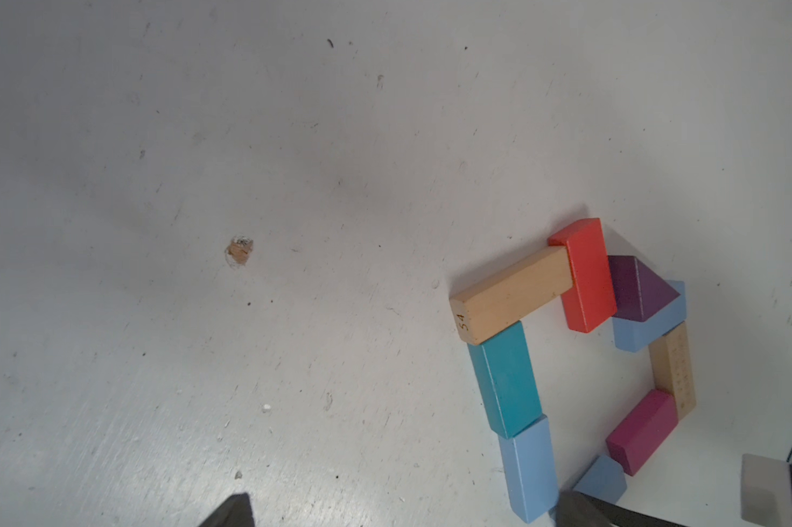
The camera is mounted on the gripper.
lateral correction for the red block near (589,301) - right
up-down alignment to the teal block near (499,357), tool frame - 3.6 centimeters down
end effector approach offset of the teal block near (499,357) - 10.3 centimeters
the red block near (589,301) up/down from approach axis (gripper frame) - 2.2 centimeters down
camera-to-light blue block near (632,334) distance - 25.3 centimeters
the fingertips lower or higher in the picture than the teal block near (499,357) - lower
